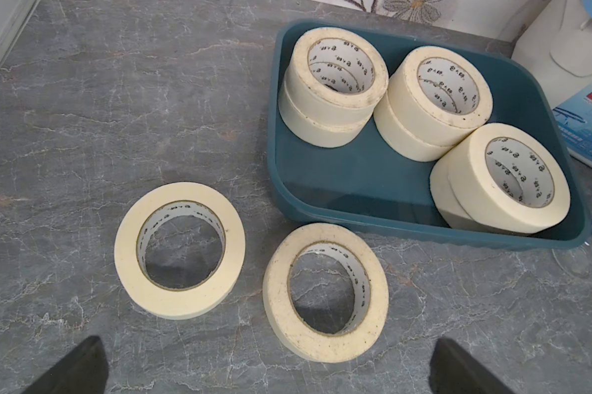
Between the tray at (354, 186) and the roll at (185, 198), which sits closer to the tool tip? the roll
